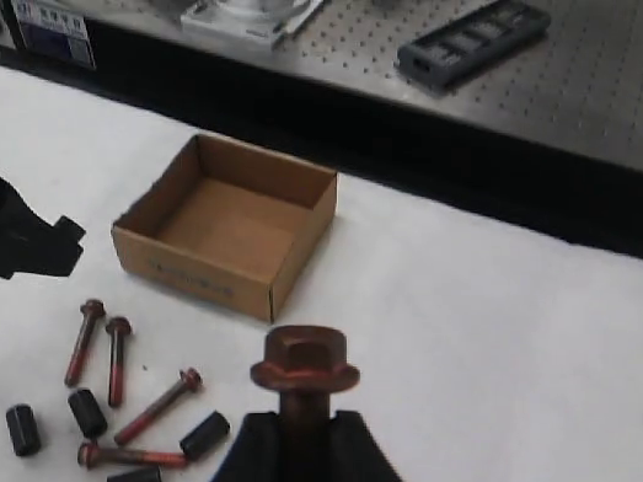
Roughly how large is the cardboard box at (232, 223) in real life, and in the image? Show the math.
Real span: about 16.2 cm
Edges: (144, 193), (314, 251)
Apparent span = sqrt((314 - 144)^2 + (251 - 193)^2) = 180 px
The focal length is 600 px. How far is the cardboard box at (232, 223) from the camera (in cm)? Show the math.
Distance = focal length * real span / apparent span = 600 * 16.2 / 180 = 54.0 cm
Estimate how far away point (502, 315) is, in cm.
51.7
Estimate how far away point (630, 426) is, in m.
0.45
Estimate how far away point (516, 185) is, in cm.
61.2
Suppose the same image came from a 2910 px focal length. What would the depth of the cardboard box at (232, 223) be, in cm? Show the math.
Distance = focal length * real span / apparent span = 2910 * 16.2 / 180 = 261.9 cm
